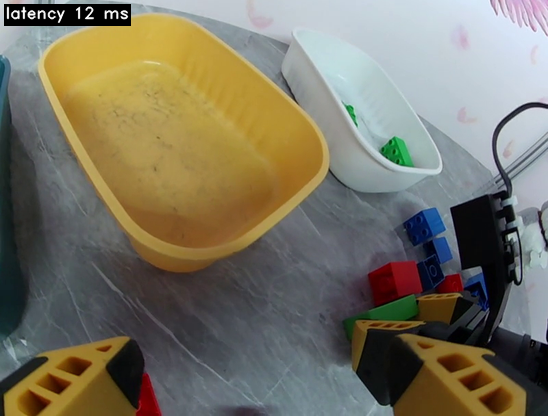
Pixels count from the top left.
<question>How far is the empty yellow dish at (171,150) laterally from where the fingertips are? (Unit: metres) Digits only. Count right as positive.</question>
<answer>-0.080</answer>
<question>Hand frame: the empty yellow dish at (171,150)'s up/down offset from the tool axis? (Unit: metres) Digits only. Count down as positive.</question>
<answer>-0.027</answer>
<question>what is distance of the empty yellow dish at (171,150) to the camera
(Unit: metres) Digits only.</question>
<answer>0.226</answer>
